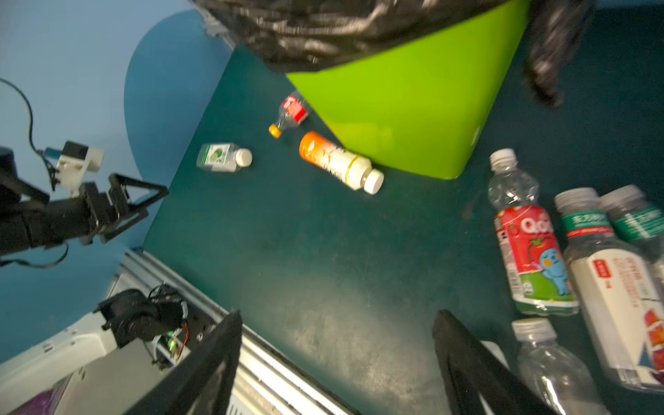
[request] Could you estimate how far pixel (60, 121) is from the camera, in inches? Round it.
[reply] 21 in
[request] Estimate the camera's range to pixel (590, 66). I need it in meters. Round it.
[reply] 0.38 m
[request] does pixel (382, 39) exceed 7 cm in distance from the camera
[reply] yes
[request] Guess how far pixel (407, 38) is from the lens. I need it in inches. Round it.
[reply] 7 in
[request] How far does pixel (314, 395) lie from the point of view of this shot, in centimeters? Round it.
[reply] 39 cm
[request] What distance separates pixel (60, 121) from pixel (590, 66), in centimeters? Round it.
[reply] 106 cm
